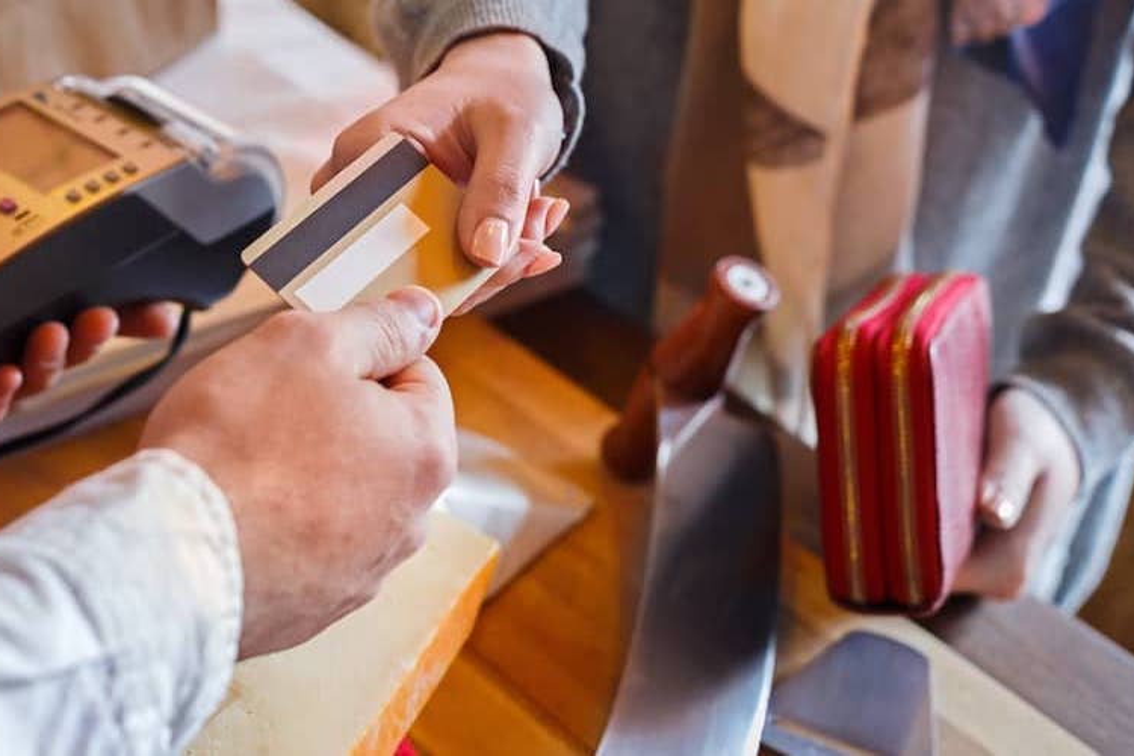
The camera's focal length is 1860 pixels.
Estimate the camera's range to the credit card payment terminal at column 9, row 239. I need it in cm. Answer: about 67.4 centimeters
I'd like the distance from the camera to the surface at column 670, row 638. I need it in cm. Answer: about 68.7 centimeters
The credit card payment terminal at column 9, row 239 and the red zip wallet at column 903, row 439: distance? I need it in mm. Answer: about 334 millimeters
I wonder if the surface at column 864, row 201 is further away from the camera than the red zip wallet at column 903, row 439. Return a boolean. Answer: true
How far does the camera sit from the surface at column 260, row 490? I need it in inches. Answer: about 20.8 inches
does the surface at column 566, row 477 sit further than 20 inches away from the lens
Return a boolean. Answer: true
